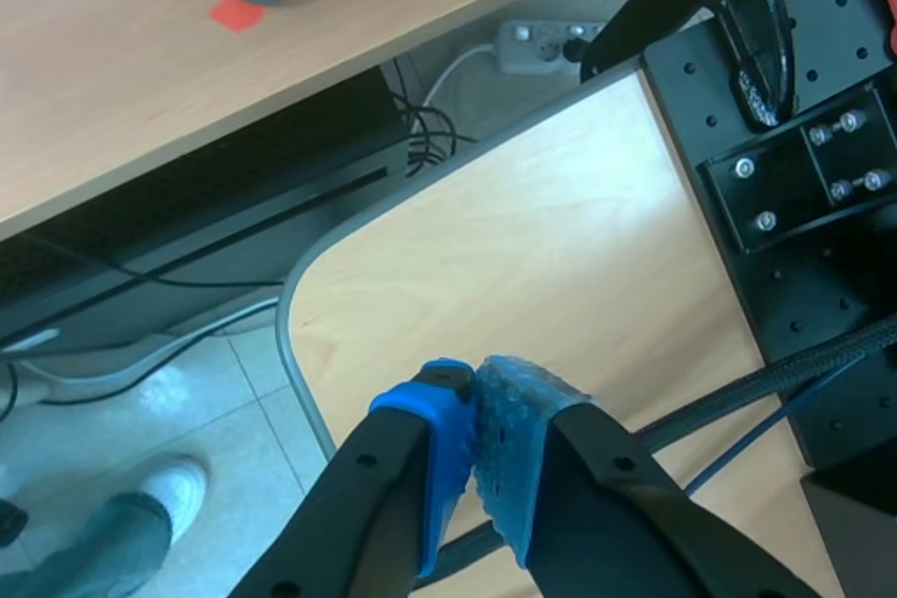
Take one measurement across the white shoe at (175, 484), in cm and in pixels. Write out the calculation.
Actual span ≈ 9.5 cm
Endpoints: (164, 465), (196, 517)
Span in pixels = √((196 − 164)² + (517 − 465)²) = 61 px
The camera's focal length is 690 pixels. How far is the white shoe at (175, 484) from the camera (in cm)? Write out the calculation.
Distance from the camera = focal length × actual span / span in pixels = 690 × 9.5 / 61 = 107.5 cm
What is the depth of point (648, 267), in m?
0.375
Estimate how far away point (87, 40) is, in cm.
37.1
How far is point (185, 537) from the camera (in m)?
1.096
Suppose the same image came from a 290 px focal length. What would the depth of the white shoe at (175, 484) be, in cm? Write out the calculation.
Distance from the camera = focal length × actual span / span in pixels = 290 × 9.5 / 61 = 45.2 cm
